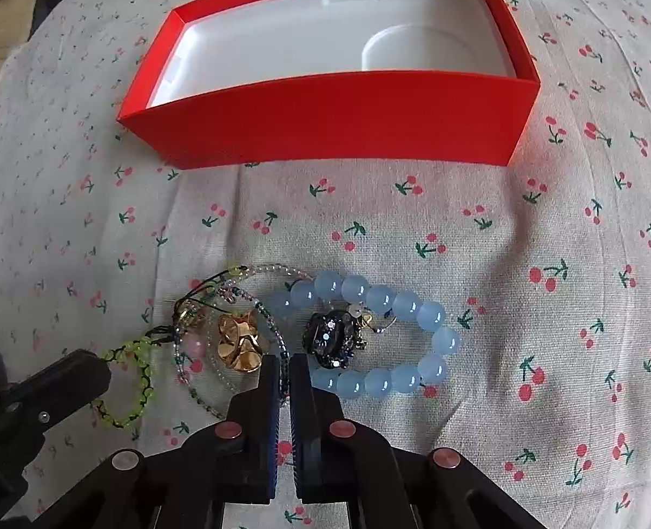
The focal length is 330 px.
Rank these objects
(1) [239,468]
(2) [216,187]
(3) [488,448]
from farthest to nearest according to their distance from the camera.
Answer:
(2) [216,187], (3) [488,448], (1) [239,468]

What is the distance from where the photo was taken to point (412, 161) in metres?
0.144

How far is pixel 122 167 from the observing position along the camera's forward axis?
17.9cm

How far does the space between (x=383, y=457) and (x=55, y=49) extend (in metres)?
0.574

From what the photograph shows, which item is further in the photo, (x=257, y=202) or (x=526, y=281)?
(x=257, y=202)

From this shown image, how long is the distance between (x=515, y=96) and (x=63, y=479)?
1.049 ft

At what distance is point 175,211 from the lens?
16.6cm

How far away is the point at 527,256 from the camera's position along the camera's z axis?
0.119 meters

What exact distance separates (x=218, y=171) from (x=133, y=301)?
0.278 ft

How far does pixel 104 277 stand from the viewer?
0.540ft

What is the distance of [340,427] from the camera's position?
7.8 cm

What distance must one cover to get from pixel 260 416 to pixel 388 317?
0.219 feet

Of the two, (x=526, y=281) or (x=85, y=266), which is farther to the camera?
(x=85, y=266)

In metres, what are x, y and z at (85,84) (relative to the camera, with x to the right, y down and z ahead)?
(-0.228, -0.184, 0.229)

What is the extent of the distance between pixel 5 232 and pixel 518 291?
0.416 meters

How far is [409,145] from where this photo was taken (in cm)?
13.3

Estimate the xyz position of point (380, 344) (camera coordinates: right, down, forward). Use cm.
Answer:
(2.2, 3.1, 12.8)

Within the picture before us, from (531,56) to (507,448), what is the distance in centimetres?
14.4

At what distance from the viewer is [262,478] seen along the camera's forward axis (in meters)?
0.062

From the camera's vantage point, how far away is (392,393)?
0.398 ft

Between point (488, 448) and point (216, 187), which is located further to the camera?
point (216, 187)

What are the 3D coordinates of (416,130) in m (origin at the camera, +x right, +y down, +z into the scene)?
(0.037, -0.053, 0.121)

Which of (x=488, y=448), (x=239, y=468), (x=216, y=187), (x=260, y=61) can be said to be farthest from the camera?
(x=216, y=187)
